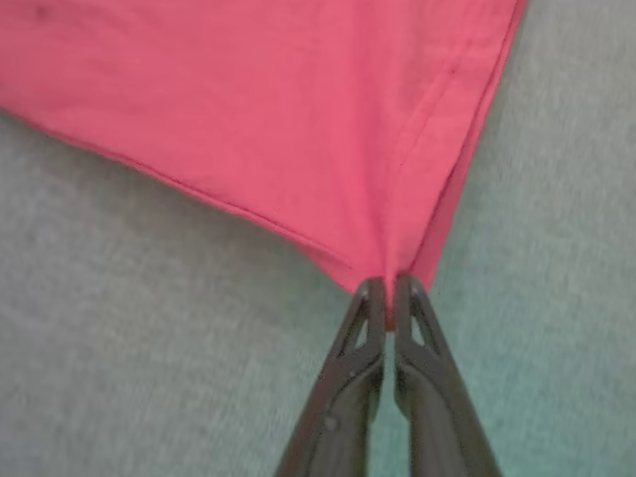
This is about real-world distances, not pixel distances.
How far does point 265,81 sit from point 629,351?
0.161 metres

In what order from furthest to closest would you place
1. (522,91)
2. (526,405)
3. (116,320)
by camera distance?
1. (522,91)
2. (116,320)
3. (526,405)

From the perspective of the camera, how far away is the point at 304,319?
0.145m

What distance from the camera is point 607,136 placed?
0.535ft

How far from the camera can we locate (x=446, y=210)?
0.139 meters

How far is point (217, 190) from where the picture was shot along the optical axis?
0.154 meters

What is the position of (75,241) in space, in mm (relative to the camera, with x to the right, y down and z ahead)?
(-81, 1, 161)

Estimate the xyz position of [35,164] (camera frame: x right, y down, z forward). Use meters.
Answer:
(-0.101, -0.027, 0.173)

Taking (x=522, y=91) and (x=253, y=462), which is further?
(x=522, y=91)

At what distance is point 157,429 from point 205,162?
0.087 meters

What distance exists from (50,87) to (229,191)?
8.1cm

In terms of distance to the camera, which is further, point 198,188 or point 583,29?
point 583,29

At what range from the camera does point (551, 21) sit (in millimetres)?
189

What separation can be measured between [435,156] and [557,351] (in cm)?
7.7

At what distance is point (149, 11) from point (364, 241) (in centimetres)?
13.1

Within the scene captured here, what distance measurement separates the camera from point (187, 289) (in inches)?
5.98

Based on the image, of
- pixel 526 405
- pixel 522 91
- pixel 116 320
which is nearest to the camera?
pixel 526 405

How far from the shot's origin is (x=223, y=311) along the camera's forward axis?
14.8 centimetres

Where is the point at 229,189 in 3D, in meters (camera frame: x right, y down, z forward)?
(-0.029, -0.016, 0.154)

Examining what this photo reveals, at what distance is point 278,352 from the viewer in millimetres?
142

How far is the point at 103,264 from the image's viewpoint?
15.8 cm

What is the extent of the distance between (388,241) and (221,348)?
0.064 meters

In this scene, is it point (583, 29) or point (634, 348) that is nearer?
point (634, 348)
